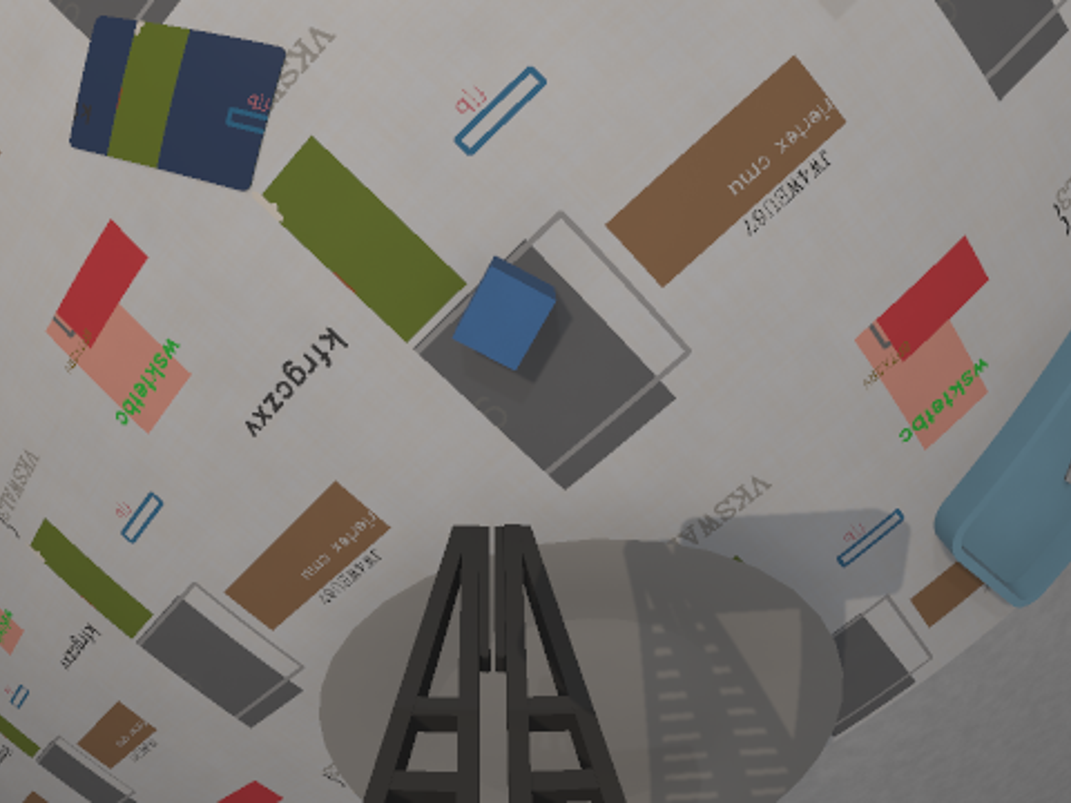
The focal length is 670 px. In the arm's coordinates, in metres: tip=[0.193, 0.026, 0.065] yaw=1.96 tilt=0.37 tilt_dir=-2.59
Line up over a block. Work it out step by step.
Block: at (505, 313)
Going straight down, the gripper lands at: (514, 316)
Error right in the picture ≈ -0.003 m
Error up in the picture ≈ 0.000 m
Picture right, in the arm's axes = (cos(yaw), sin(yaw)) = (cos(1.96), sin(1.96)) = (-0.379, 0.925)
Picture up, in the arm's axes = (-sin(yaw), cos(yaw)) = (-0.925, -0.379)
Move = error right * picture right + error up * picture up = -0.003 * (-0.379, 0.925) + 0.000 * (-0.925, -0.379) = (0.001, -0.003) m
Target = tip + move = (0.193, 0.026) + (0.001, -0.003) = (0.194, 0.023) m
Distance to move = sqrt(0.001^2 + (-0.003)^2) = 0.003 m
Lined up before moving (within 0.02 m)? 0.003 < 0.02, so yes
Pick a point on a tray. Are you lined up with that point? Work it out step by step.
Tray: at (1040, 491)
Going straight down, the gripper lands at: (514, 316)
Error right in the picture ≈ 0.259 m
Error up in the picture ≈ -0.080 m
Picture right, in the arm's axes = (cos(yaw), sin(yaw)) = (cos(1.96), sin(1.96)) = (-0.379, 0.925)
Picture up, in the arm's axes = (-sin(yaw), cos(yaw)) = (-0.925, -0.379)
Move = error right * picture right + error up * picture up = 0.259 * (-0.379, 0.925) + (-0.080) * (-0.925, -0.379) = (-0.024, 0.270) m
Target = tip + move = (0.193, 0.026) + (-0.024, 0.270) = (0.169, 0.296) m
Distance to move = sqrt((-0.024)^2 + 0.270^2) = 0.271 m
Lined up (within 0.02 m)? 0.271 >= 0.02, so no
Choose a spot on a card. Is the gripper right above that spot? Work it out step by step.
Card: at (177, 99)
Going straight down, the gripper lands at: (514, 316)
Error right in the picture ≈ -0.124 m
Error up in the picture ≈ 0.079 m
Picture right, in the arm's axes = (cos(yaw), sin(yaw)) = (cos(1.96), sin(1.96)) = (-0.379, 0.925)
Picture up, in the arm's axes = (-sin(yaw), cos(yaw)) = (-0.925, -0.379)
Move = error right * picture right + error up * picture up = -0.124 * (-0.379, 0.925) + 0.079 * (-0.925, -0.379) = (-0.026, -0.145) m
Target = tip + move = (0.193, 0.026) + (-0.026, -0.145) = (0.167, -0.119) m
Distance to move = sqrt((-0.026)^2 + (-0.145)^2) = 0.147 m
Lined up (within 0.02 m)? 0.147 >= 0.02, so no
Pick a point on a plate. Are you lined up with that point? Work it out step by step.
Plate: at (657, 668)
Going straight down, the gripper lands at: (514, 316)
Error right in the picture ≈ 0.068 m
Error up in the picture ≈ -0.172 m
Picture right, in the arm's axes = (cos(yaw), sin(yaw)) = (cos(1.96), sin(1.96)) = (-0.379, 0.925)
Picture up, in the arm's axes = (-sin(yaw), cos(yaw)) = (-0.925, -0.379)
Move = error right * picture right + error up * picture up = 0.068 * (-0.379, 0.925) + (-0.172) * (-0.925, -0.379) = (0.133, 0.128) m
Target = tip + move = (0.193, 0.026) + (0.133, 0.128) = (0.326, 0.154) m
Distance to move = sqrt(0.133^2 + 0.128^2) = 0.185 m
Lined up (within 0.02 m)? 0.185 >= 0.02, so no
